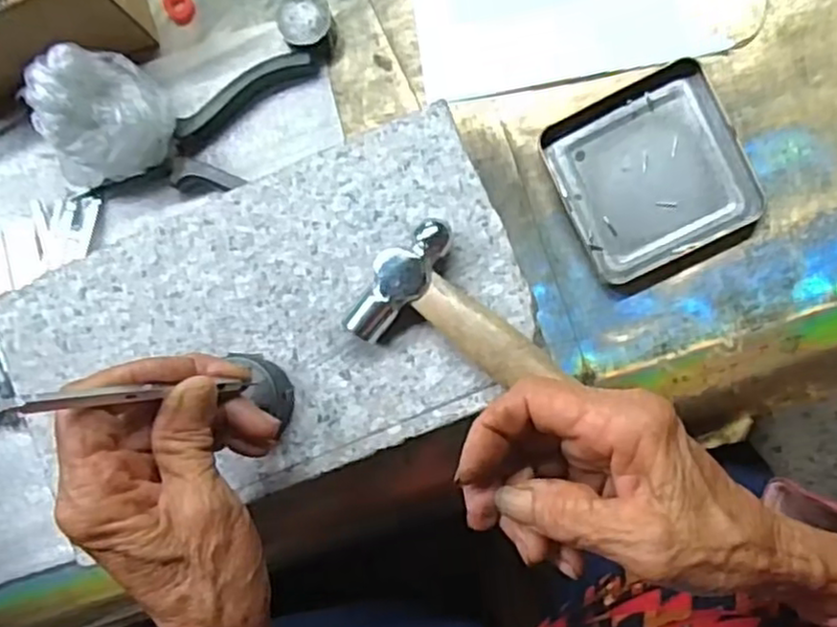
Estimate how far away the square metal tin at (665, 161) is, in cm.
38.2
